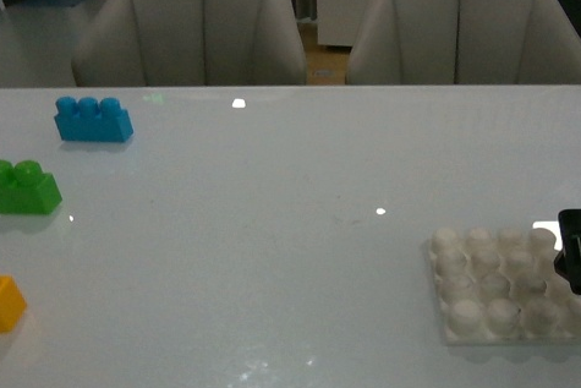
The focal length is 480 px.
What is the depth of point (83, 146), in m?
0.67
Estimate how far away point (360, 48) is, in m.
0.95
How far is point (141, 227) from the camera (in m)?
0.55
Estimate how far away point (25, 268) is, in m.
0.49
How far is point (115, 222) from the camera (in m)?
0.54
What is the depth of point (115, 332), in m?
0.41
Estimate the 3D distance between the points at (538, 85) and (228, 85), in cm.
64.7
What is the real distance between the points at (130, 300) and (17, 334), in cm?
9.1
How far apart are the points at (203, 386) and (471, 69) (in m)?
0.85
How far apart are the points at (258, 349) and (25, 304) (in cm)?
23.2
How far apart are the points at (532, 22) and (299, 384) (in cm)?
89.4
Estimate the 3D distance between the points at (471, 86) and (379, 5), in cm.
26.4
